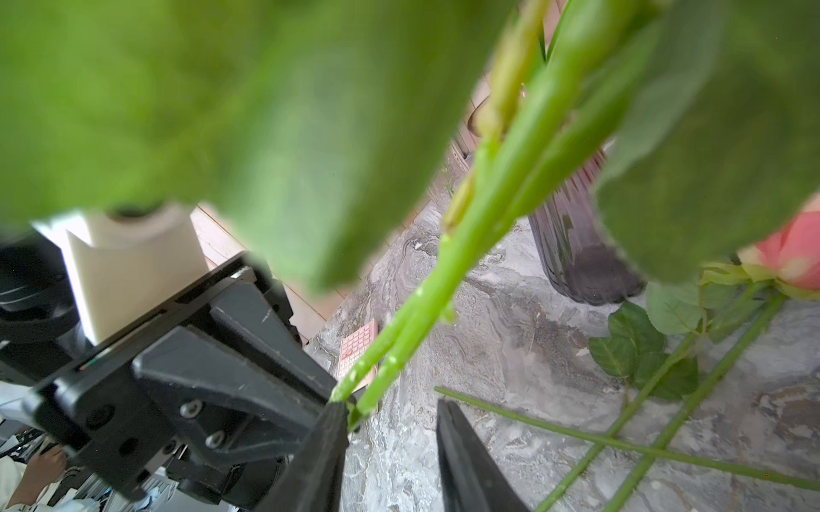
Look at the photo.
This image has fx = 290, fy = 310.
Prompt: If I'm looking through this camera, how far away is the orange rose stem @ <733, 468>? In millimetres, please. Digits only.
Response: 182

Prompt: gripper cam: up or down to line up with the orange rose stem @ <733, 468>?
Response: down

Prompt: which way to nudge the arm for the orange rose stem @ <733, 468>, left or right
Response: right

